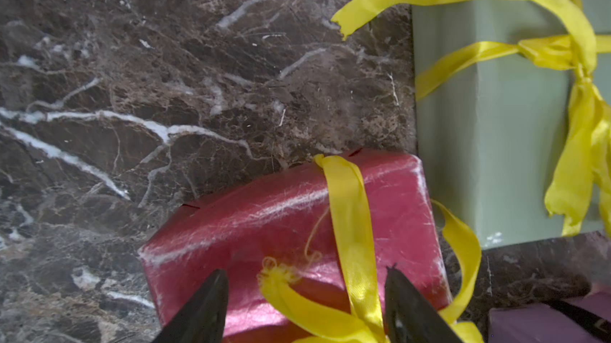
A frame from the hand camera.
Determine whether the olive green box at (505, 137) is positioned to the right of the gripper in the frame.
yes

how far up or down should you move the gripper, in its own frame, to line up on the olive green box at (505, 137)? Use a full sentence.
The up/down offset of the olive green box at (505, 137) from the tool axis, in the tool frame, is 29 millimeters up.

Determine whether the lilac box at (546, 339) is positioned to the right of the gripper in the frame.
yes

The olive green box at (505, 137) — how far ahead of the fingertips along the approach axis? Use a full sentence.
The approach depth from the fingertips to the olive green box at (505, 137) is about 66 millimeters.

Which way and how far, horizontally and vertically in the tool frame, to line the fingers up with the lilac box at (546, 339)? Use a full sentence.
To center the lilac box at (546, 339) on the tool axis, the gripper moves 181 millimeters right and 114 millimeters down.

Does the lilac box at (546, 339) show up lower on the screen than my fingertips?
Yes.

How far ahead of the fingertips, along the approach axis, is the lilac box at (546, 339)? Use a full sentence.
The along-axis distance from the fingertips to the lilac box at (546, 339) works out to 38 millimeters.

